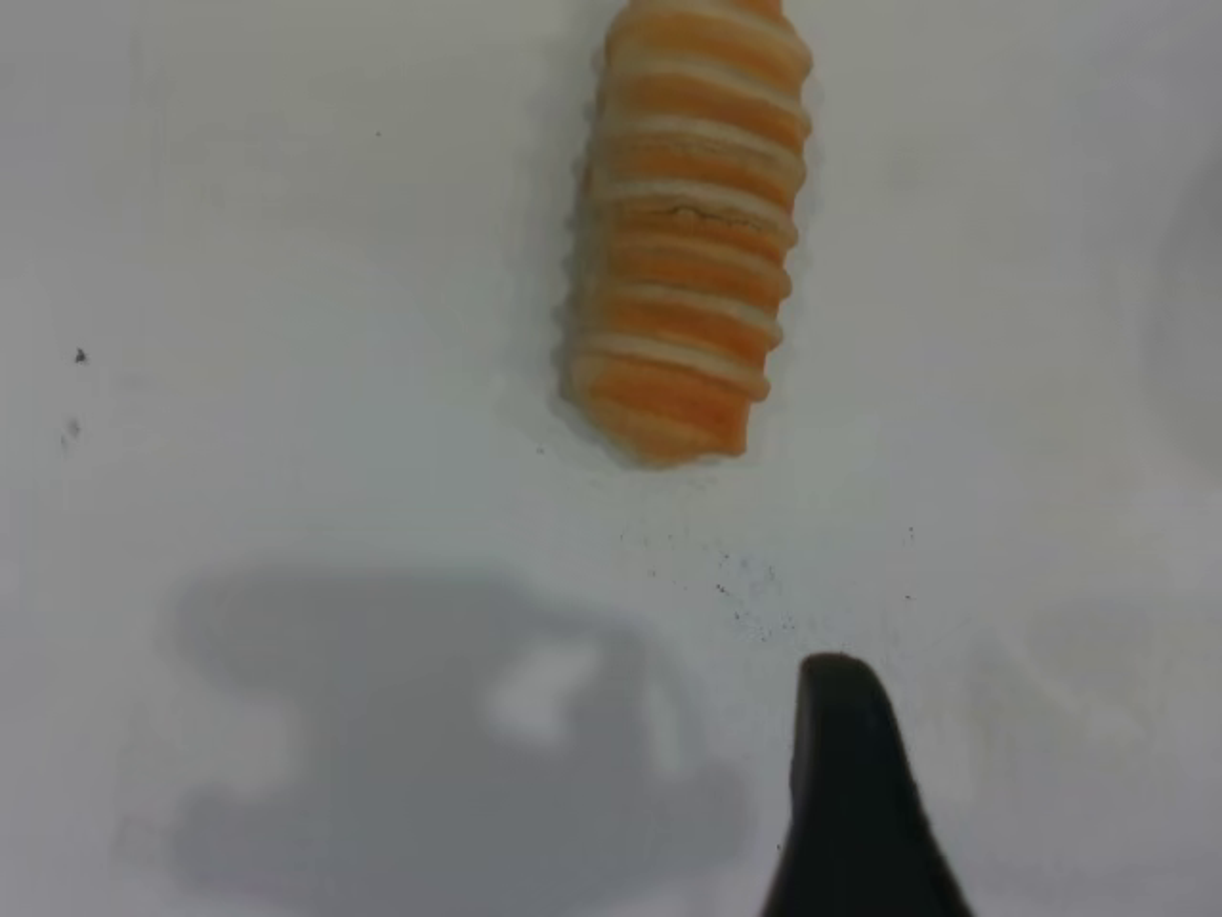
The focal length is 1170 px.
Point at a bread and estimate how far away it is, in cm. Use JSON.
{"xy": [697, 170], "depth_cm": 32.4}
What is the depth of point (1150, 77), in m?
0.403
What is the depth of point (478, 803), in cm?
32.7
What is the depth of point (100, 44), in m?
0.340
